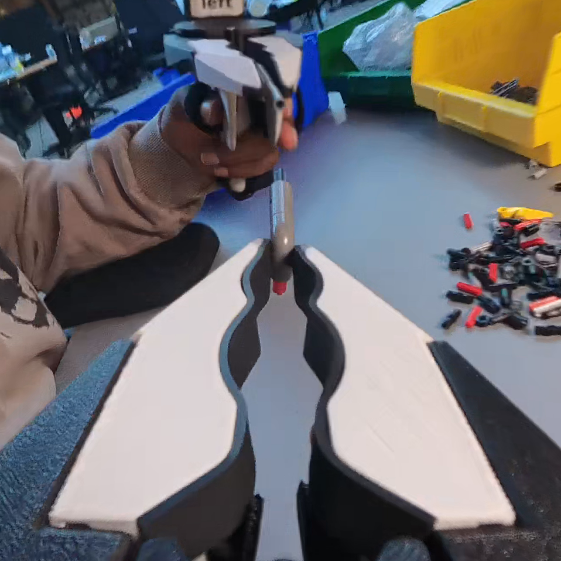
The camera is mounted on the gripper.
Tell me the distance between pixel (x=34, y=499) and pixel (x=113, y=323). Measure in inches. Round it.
14
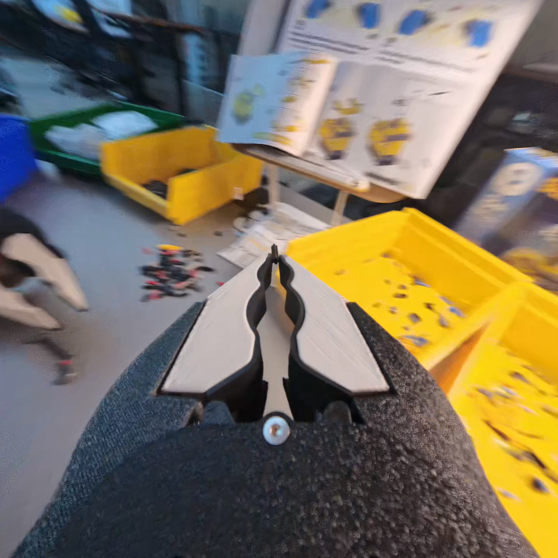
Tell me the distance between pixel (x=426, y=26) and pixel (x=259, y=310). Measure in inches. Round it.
16
